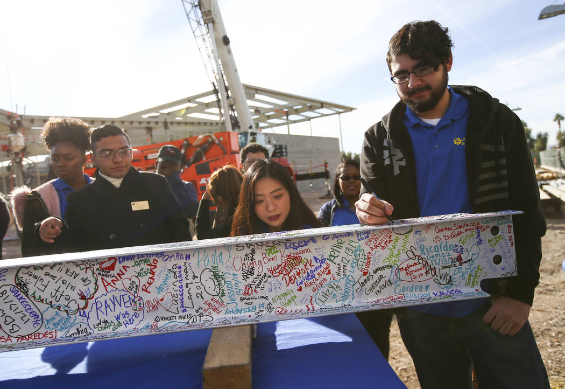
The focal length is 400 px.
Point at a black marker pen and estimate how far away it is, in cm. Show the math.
Location: (375, 195)
Edge pixels: (361, 178), (393, 222)
Span in the image = sqrt((393 - 361)**2 + (222 - 178)**2) = 54 px
Real span ~ 14.6 cm
Depth = focal length * real span / span in the image = 400 * 14.6 / 54 = 108.1 cm
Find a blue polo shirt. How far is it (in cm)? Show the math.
Location: (443, 178)
Edge pixels: (448, 87), (450, 315)
Span in the image = sqrt((450 - 448)**2 + (315 - 87)**2) = 228 px
Real span ~ 65.3 cm
Depth = focal length * real span / span in the image = 400 * 65.3 / 228 = 114.6 cm
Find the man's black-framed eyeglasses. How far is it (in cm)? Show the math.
Location: (415, 72)
Edge pixels: (391, 80), (439, 66)
Span in the image = sqrt((439 - 391)**2 + (80 - 66)**2) = 50 px
Real span ~ 14.2 cm
Depth = focal length * real span / span in the image = 400 * 14.2 / 50 = 113.6 cm
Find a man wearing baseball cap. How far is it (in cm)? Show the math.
Location: (174, 179)
Edge pixels: (162, 146), (193, 216)
Span in the image = sqrt((193 - 162)**2 + (216 - 146)**2) = 77 px
Real span ~ 54.8 cm
Depth = focal length * real span / span in the image = 400 * 54.8 / 77 = 284.7 cm
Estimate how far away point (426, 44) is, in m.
1.120
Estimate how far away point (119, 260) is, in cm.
93.8
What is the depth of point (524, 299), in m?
1.038
